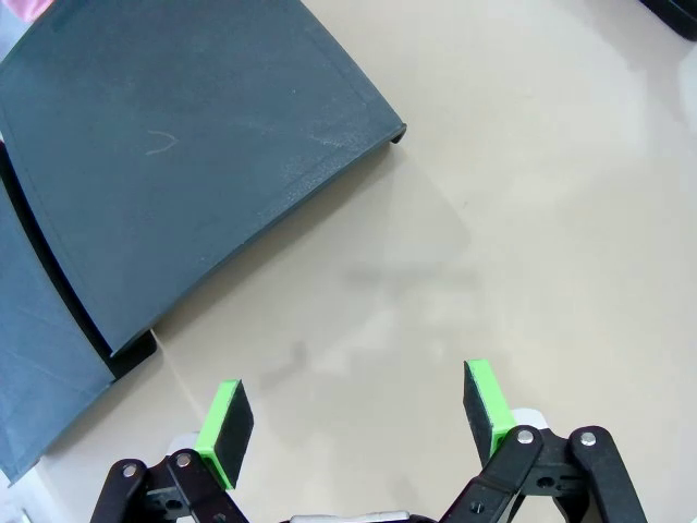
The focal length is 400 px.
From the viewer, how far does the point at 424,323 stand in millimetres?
238

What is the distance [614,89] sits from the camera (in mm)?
228

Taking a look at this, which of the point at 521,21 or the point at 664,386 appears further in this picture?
the point at 521,21

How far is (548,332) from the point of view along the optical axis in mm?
224

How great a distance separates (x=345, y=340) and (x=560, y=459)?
16.9cm

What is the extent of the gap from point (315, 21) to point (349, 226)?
0.417ft

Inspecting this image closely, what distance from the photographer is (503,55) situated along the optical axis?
0.24 meters

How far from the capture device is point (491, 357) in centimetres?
22.8

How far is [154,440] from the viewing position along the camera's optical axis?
0.26 m

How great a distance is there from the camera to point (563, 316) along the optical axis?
8.78 inches

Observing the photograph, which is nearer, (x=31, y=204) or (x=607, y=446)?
(x=607, y=446)

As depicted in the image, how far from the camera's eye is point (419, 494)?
0.23 meters

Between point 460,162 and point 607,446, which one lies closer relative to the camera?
point 607,446

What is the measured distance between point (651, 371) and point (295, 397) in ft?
0.80

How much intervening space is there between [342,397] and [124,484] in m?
0.17

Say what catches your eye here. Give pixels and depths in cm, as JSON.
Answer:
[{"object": "stand", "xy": [186, 143], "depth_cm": 19.3}]

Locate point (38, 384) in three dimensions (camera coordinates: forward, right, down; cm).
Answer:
(20.8, -22.0, 8.2)

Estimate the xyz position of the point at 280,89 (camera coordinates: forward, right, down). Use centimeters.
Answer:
(18.9, -3.6, -9.2)
